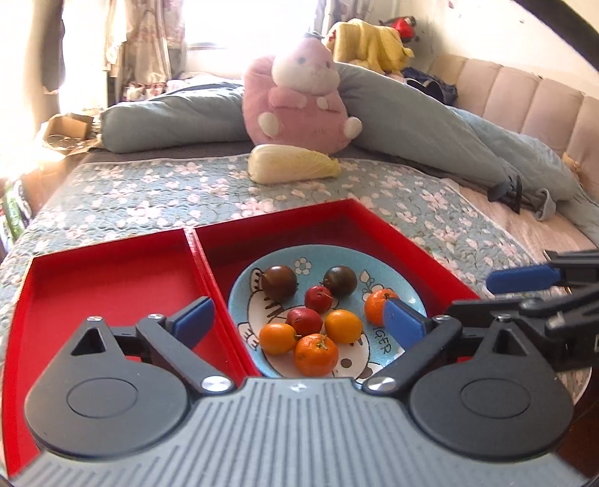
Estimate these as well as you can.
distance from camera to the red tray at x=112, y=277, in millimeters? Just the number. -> 291
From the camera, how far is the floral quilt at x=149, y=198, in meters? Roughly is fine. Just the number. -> 0.47
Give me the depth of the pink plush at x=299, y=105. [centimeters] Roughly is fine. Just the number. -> 66
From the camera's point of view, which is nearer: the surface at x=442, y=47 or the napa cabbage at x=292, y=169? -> napa cabbage at x=292, y=169
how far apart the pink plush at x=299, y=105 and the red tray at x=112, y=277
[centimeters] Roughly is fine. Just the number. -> 58
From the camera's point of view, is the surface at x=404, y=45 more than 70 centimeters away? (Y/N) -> Y.
